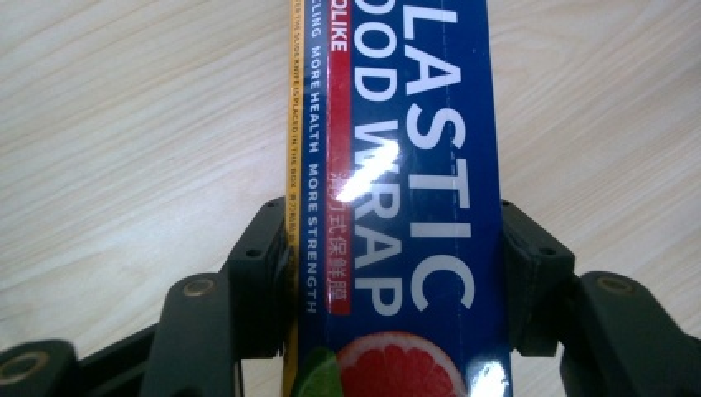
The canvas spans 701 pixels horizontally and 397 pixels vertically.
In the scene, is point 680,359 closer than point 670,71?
Yes

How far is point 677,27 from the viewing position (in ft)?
0.68

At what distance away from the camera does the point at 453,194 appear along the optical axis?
0.249 ft

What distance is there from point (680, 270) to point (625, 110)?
3.77 inches

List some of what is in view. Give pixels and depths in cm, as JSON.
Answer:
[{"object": "box", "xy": [397, 166], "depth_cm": 7.5}]

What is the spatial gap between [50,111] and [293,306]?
0.580ft

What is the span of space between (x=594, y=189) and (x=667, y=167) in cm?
4.7

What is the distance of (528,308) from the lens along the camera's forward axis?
0.07m

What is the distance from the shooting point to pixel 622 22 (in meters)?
0.20

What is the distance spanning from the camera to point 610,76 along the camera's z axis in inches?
7.98

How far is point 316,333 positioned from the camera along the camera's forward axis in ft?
0.23

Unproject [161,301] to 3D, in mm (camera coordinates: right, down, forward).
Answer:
(-92, 50, 173)

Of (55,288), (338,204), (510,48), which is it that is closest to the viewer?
(338,204)

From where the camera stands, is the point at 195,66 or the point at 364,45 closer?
the point at 364,45

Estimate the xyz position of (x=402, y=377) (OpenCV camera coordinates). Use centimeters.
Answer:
(1.0, 3.4, 6.8)

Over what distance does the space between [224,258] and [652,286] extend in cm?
23.3

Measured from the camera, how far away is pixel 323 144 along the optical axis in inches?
2.91

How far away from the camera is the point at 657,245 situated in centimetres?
20.1
